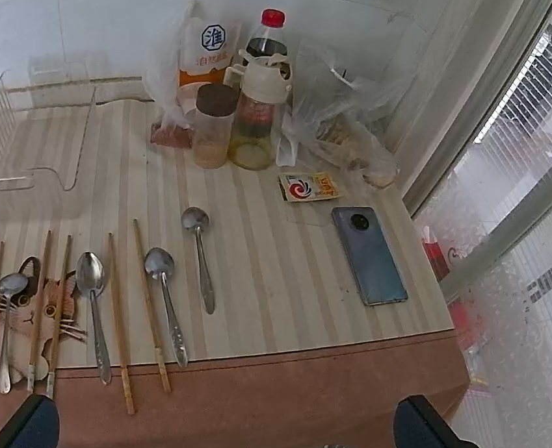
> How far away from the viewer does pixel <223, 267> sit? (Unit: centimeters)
49.0 centimeters
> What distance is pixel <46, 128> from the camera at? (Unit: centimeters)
57.0 centimeters
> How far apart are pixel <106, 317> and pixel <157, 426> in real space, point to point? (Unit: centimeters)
13.7 centimeters
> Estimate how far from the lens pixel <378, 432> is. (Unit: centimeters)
47.5 centimeters
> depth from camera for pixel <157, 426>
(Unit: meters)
0.354 meters
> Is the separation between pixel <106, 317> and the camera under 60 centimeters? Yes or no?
yes
